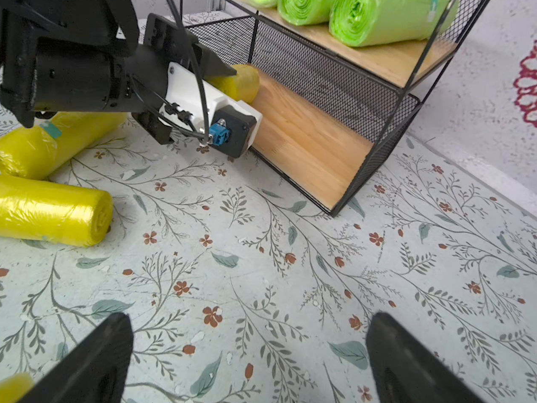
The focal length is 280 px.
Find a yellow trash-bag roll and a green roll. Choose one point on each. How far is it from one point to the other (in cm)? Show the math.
Yellow trash-bag roll: at (7, 206), depth ≈ 23.3 cm
Green roll: at (388, 6), depth ≈ 22.8 cm
Offset across the image ≈ 34.5 cm
Depth offset = 23.3 - 22.8 = 0.5 cm
Distance = √(offset across the image² + depth offset²) = √(34.5² + 0.5²) = 34.5 cm
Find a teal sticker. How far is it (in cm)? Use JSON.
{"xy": [50, 128], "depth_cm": 29.0}
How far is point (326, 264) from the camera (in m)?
0.29
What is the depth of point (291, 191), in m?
0.36
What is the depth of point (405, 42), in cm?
28.8
